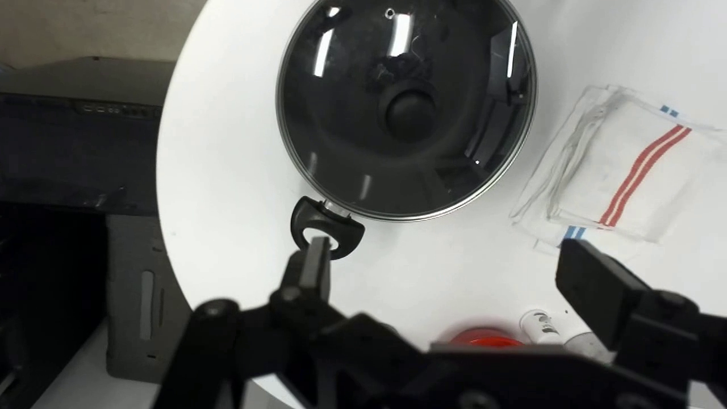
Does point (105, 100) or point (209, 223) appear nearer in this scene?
point (209, 223)

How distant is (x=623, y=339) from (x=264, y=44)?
0.481 meters

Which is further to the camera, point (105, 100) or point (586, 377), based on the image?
point (105, 100)

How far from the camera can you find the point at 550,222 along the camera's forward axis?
0.562 metres

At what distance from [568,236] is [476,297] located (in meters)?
0.157

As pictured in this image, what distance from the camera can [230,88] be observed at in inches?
19.94

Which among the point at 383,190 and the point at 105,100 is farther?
the point at 105,100

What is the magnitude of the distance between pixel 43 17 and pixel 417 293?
1344 mm

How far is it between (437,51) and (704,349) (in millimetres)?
398

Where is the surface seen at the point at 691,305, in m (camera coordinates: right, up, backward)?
(0.090, -0.027, -0.114)

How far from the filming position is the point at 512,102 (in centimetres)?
40.5

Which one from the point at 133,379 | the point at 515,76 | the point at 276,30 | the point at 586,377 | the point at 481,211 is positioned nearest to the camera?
the point at 586,377

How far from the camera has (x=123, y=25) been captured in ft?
3.999

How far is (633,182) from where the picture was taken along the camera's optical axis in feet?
1.621

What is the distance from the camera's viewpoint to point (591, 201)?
1.627 ft

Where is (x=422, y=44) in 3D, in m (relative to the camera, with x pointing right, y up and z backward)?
(0.064, 0.176, -0.453)

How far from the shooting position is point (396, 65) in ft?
1.527

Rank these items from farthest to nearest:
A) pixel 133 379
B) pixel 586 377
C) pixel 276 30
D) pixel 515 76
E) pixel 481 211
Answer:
pixel 133 379
pixel 481 211
pixel 276 30
pixel 515 76
pixel 586 377

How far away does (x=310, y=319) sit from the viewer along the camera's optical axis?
0.105m

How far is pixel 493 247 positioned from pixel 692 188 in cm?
24.4

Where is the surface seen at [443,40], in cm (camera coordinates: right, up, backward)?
(8.6, 17.7, -44.5)

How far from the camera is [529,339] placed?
0.654 m

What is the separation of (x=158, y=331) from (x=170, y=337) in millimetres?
34
